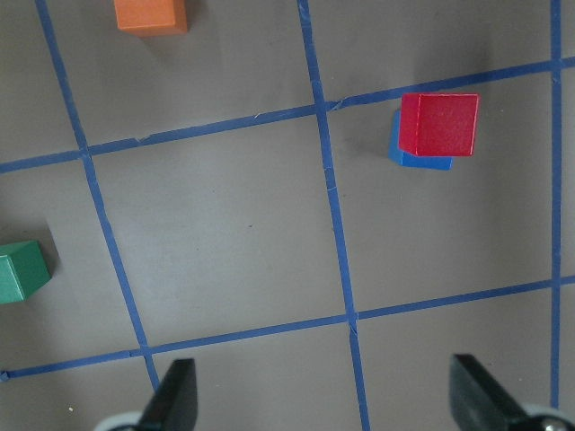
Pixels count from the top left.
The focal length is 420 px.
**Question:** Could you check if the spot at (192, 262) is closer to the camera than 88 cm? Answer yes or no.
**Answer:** Yes

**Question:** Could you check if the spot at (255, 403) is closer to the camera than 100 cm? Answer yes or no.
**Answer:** Yes

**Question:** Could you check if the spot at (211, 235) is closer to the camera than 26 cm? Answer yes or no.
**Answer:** No

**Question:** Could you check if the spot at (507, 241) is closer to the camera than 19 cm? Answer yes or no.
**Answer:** No

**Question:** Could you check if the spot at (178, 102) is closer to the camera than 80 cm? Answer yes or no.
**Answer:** Yes

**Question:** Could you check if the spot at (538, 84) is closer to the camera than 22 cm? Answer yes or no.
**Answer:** No

